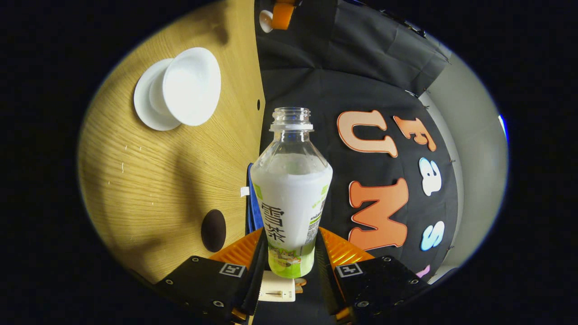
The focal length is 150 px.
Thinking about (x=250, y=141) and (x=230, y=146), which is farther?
(x=250, y=141)

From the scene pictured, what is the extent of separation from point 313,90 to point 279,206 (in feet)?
2.593

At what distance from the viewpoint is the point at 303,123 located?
89 millimetres

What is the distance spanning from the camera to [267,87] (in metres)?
0.673

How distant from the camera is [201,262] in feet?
0.199

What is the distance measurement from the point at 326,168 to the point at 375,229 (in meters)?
0.569

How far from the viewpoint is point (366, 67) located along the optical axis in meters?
0.659

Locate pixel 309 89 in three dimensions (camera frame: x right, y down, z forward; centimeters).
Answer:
(10.3, -48.0, 69.3)

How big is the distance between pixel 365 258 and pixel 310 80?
91.5 centimetres

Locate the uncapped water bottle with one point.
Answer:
[291,194]

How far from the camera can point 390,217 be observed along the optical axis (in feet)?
1.563

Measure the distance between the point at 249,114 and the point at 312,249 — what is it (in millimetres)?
477

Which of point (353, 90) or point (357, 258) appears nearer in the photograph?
point (357, 258)

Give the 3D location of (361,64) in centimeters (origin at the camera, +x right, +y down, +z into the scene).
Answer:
(47.2, -76.1, 64.5)

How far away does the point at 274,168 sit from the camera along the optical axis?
83 millimetres

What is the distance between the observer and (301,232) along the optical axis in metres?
0.097

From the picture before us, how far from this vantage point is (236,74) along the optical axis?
307mm
